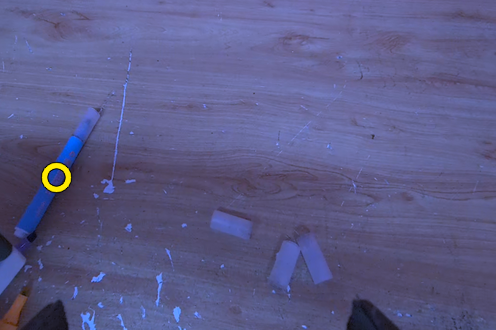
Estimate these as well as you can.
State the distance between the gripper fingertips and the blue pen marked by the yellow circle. 25.4 cm
